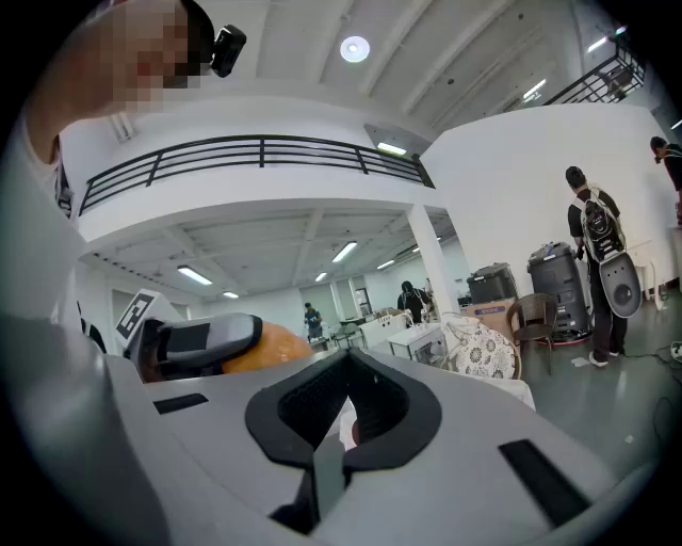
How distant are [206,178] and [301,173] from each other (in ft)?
3.391

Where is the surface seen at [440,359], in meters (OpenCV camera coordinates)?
(1.513, 1.406, 2.153)

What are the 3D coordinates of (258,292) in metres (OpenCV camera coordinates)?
(-3.061, 0.754, 5.255)

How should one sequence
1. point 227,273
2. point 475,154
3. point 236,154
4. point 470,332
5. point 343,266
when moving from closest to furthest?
point 470,332
point 236,154
point 475,154
point 227,273
point 343,266

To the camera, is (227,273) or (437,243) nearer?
(437,243)

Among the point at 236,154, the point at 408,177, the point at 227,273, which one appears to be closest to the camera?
the point at 236,154

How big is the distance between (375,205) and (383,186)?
0.327 metres

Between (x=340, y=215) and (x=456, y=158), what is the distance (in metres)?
2.367

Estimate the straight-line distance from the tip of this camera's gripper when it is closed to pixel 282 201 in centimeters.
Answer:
173.4

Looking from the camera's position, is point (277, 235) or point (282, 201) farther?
point (277, 235)

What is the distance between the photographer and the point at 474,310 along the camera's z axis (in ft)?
5.358

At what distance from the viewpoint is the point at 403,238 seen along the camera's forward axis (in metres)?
4.728

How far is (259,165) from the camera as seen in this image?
1.671 metres

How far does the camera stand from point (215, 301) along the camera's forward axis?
465.8cm

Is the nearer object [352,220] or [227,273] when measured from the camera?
[352,220]

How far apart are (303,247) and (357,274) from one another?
295.4 centimetres

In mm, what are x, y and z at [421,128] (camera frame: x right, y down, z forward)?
(2365, -4439, 3748)

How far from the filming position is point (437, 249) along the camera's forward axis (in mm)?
2174

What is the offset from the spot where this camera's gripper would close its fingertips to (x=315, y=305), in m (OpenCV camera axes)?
(-1.019, 1.146, 5.417)

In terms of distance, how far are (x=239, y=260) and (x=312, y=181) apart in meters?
2.500

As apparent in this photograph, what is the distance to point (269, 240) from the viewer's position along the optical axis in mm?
2712

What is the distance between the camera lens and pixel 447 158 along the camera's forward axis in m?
2.350

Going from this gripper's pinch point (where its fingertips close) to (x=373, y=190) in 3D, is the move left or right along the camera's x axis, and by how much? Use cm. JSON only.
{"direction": "right", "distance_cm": 38.0}

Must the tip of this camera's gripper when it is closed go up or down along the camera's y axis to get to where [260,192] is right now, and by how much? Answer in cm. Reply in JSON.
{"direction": "up", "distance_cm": 84.4}

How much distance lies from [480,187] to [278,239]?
3543mm

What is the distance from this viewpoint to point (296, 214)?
2197 millimetres

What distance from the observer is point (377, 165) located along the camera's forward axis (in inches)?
96.99
